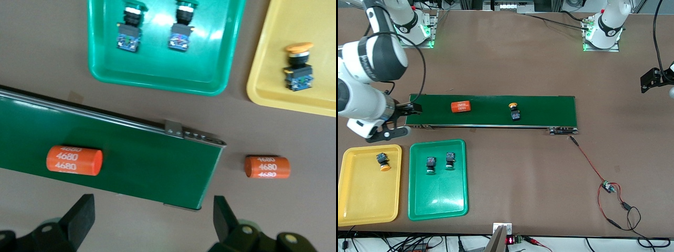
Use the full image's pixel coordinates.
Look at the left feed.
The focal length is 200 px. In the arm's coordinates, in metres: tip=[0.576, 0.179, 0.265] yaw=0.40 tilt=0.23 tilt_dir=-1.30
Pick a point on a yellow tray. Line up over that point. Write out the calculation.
Yellow tray: pixel (268, 92)
Going straight down, the gripper lands at: (166, 111)
Gap right in the image ≈ 0.199 m
Gap up in the image ≈ 0.040 m
Image right, in the arm's axes = (cos(yaw), sin(yaw)) = (cos(0.40), sin(0.40)) = (0.921, 0.389)
Image up, in the arm's axes = (-sin(yaw), cos(yaw)) = (-0.389, 0.921)
Move = gap right * image right + gap up * image up = 0.199 * (0.921, 0.389) + 0.040 * (-0.389, 0.921) = (0.168, 0.114) m
Target = tip + move = (0.576, 0.179) + (0.168, 0.114) = (0.744, 0.293) m
Distance to move = sqrt(0.168^2 + 0.114^2) = 0.203 m
Lined up before moving (within 0.02 m)? 0.203 >= 0.02, so no
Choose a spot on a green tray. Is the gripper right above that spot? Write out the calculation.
Green tray: pixel (157, 79)
Going straight down, the gripper lands at: (166, 111)
Gap right in the image ≈ -0.015 m
Gap up in the image ≈ 0.065 m
Image right, in the arm's axes = (cos(yaw), sin(yaw)) = (cos(0.40), sin(0.40)) = (0.921, 0.389)
Image up, in the arm's axes = (-sin(yaw), cos(yaw)) = (-0.389, 0.921)
Move = gap right * image right + gap up * image up = -0.015 * (0.921, 0.389) + 0.065 * (-0.389, 0.921) = (-0.039, 0.054) m
Target = tip + move = (0.576, 0.179) + (-0.039, 0.054) = (0.537, 0.233) m
Distance to move = sqrt((-0.039)^2 + 0.054^2) = 0.067 m
Lined up (within 0.02 m)? 0.067 >= 0.02, so no
